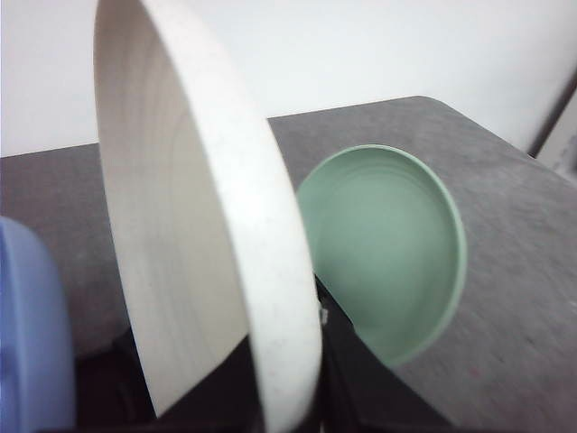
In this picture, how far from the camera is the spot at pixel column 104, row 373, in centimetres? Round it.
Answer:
About 35cm.
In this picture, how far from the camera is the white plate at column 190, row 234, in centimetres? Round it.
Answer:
About 20cm.
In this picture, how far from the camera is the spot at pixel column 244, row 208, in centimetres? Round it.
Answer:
About 8cm.
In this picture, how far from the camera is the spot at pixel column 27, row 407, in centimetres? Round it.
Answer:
About 18cm.
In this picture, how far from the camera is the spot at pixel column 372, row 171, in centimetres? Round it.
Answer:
About 39cm.
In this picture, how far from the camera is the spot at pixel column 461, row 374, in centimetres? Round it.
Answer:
About 41cm.
